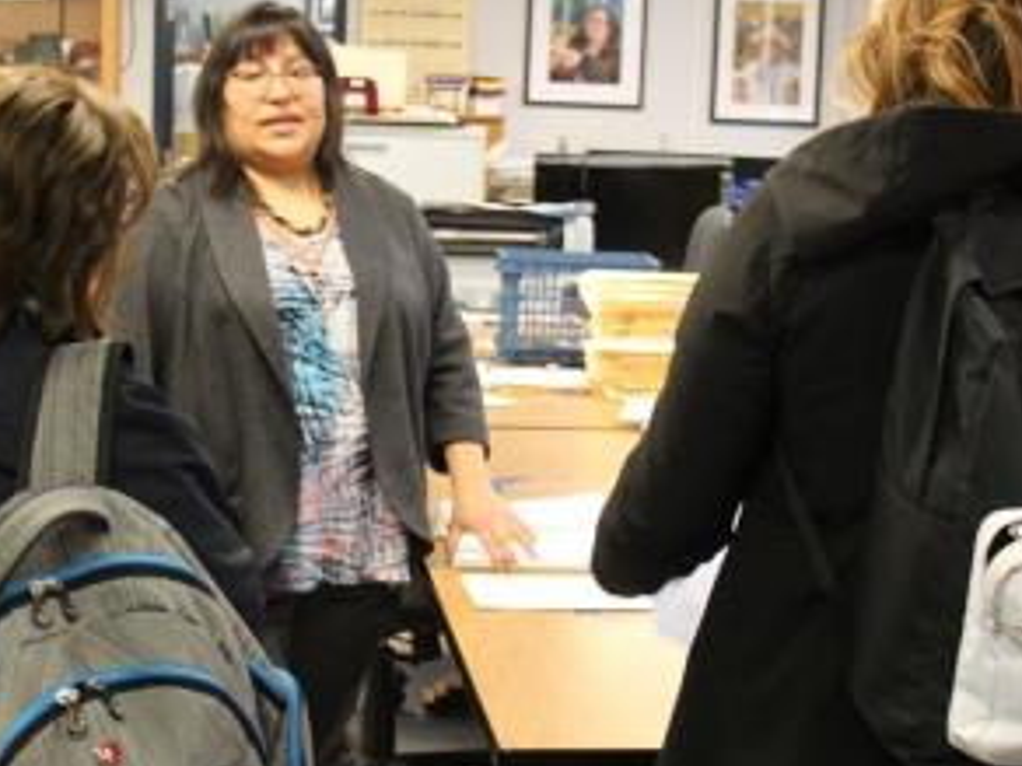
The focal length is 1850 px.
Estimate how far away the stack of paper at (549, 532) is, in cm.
270.3
